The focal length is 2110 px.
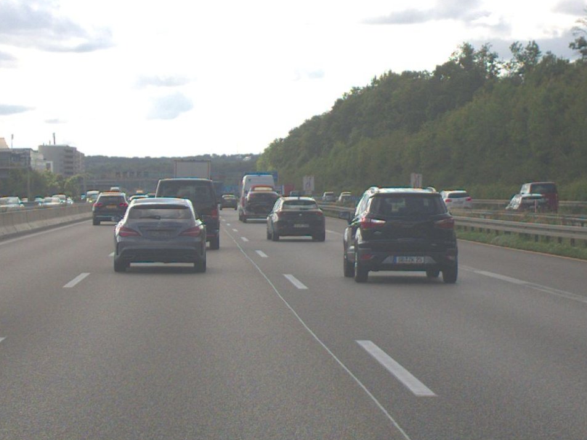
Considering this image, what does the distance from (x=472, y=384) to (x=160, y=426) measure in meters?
3.69

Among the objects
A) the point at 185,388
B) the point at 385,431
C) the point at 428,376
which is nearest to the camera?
the point at 385,431

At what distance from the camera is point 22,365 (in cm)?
1811

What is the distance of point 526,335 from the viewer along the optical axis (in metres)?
22.5

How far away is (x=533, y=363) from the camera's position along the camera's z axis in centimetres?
1892

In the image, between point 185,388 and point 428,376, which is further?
point 428,376

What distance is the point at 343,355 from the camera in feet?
63.9

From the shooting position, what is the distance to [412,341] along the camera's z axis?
2144 centimetres

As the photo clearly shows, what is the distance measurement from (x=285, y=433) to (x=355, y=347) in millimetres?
7270

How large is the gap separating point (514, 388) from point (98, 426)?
429 centimetres

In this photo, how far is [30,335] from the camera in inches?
856

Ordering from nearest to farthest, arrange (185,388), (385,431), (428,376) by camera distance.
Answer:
(385,431) → (185,388) → (428,376)

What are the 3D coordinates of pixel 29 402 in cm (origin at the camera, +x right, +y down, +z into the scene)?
(-186, 129, 1486)

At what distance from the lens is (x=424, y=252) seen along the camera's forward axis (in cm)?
3467

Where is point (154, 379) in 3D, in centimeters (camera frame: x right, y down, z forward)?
(-112, 128, 1700)

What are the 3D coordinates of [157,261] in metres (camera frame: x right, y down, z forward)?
(-2.50, 0.77, 38.93)

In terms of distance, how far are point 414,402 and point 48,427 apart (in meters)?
3.13

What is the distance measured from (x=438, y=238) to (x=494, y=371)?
16746 millimetres

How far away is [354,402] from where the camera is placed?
50.2 feet

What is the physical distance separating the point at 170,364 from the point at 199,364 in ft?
0.87

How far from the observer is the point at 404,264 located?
1409 inches

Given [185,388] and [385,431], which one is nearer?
[385,431]

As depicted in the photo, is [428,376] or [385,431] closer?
[385,431]
